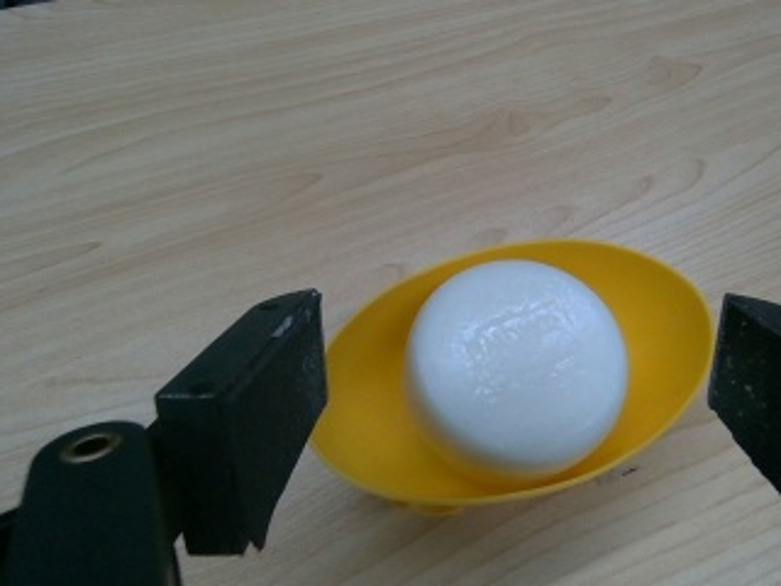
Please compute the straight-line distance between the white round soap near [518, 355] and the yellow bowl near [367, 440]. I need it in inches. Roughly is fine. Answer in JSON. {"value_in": 2}
